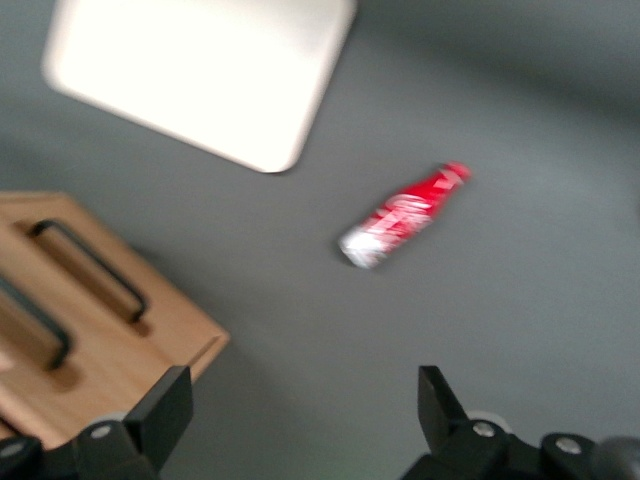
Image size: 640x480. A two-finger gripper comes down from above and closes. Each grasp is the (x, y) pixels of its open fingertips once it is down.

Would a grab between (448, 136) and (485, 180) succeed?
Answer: No

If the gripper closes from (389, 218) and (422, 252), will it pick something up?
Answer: No

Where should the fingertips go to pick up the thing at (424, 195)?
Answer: [[388, 192], [420, 229]]

